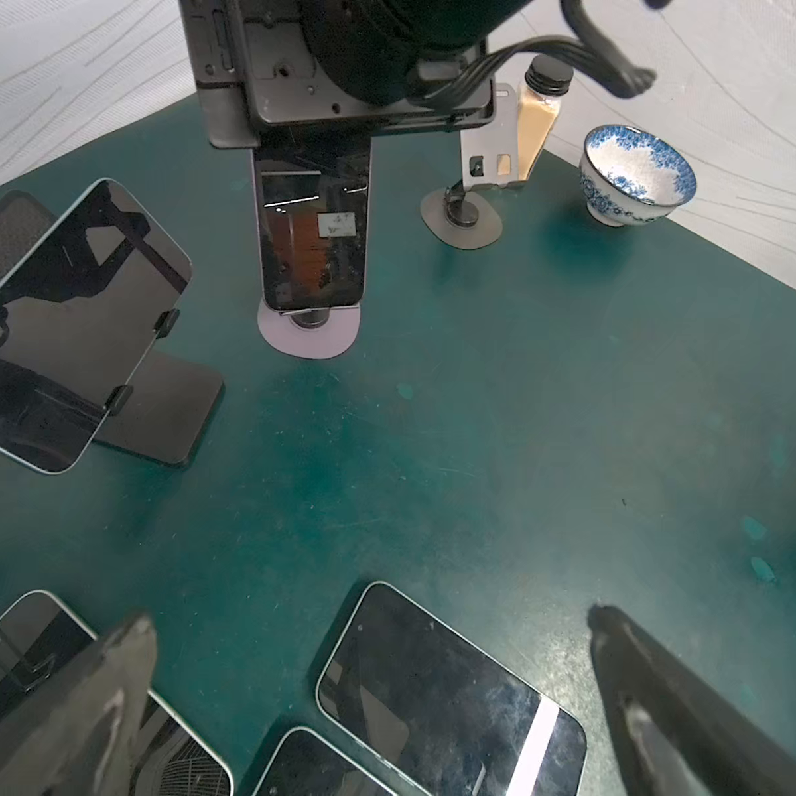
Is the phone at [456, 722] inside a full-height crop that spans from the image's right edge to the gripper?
Yes.

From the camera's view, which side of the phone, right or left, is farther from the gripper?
Right.

